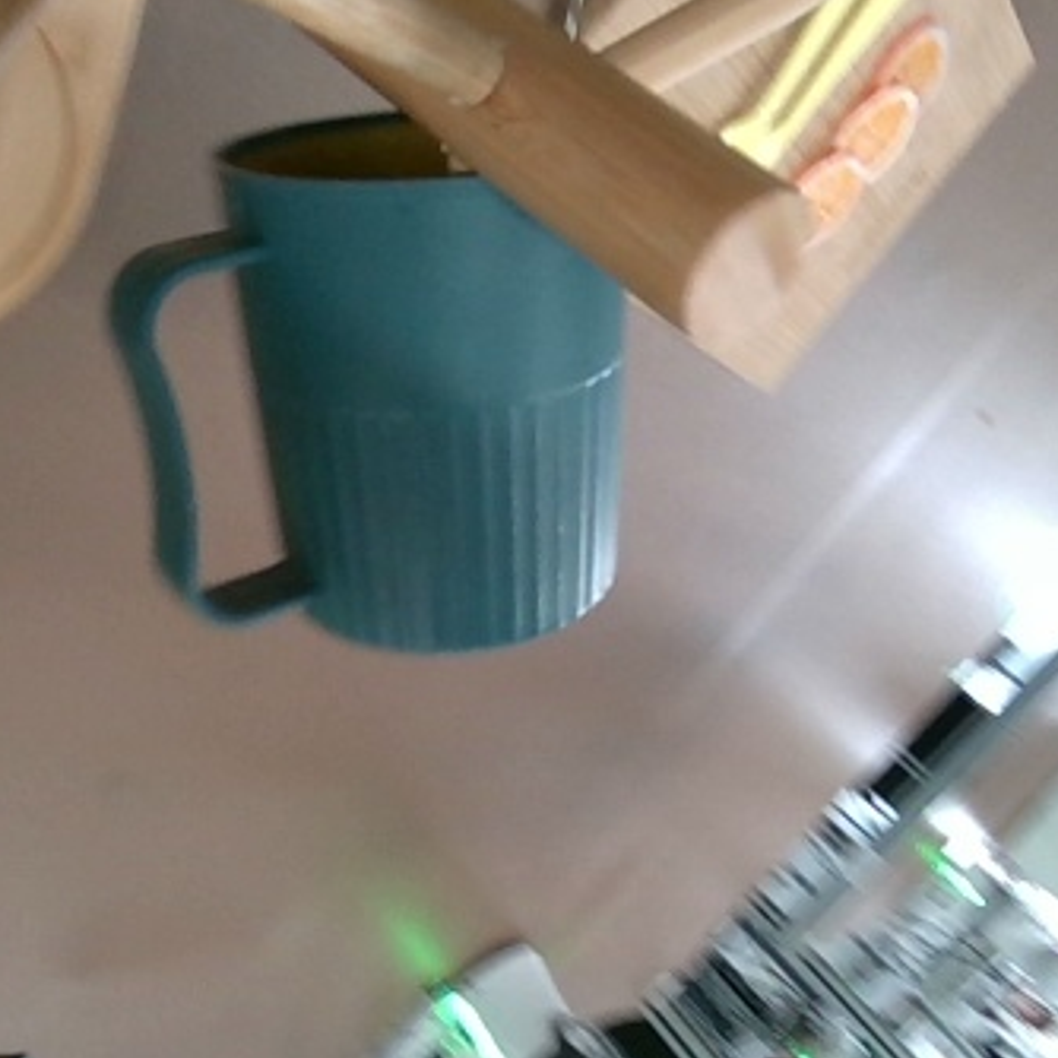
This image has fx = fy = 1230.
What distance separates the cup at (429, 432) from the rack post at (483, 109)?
6.0 centimetres
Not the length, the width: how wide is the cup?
9.6 centimetres
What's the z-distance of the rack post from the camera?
18.5 centimetres
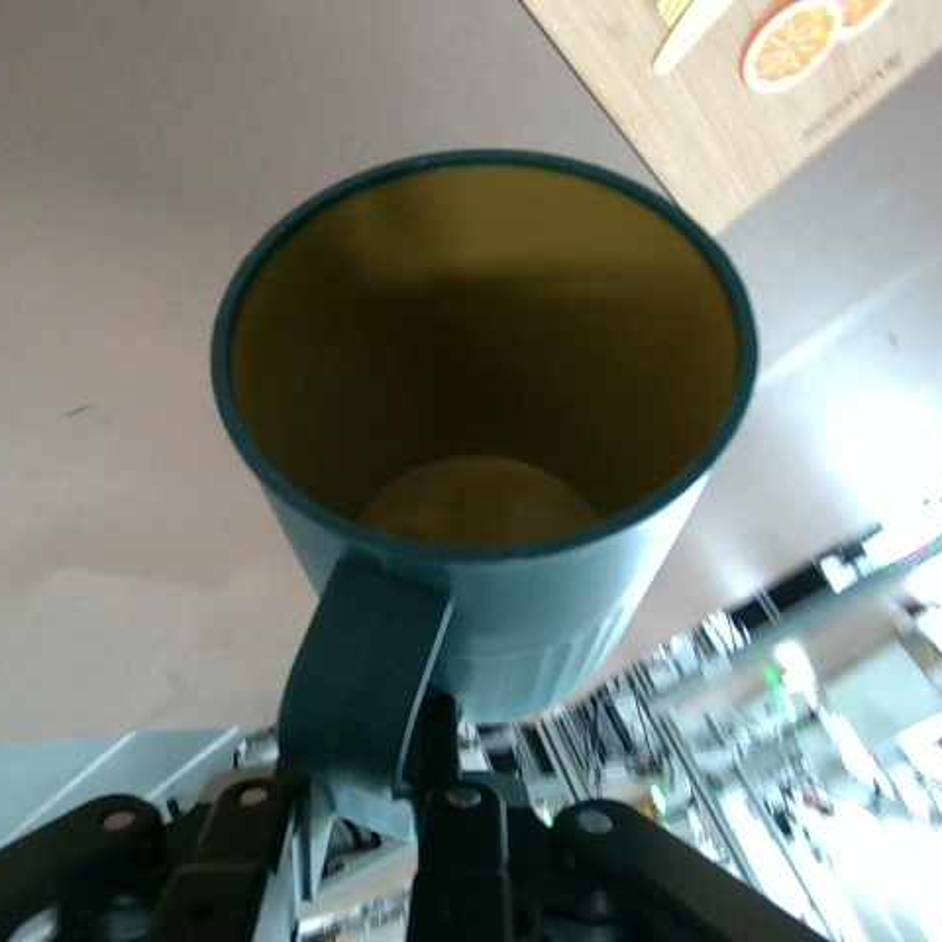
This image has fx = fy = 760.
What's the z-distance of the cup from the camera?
18.4 centimetres
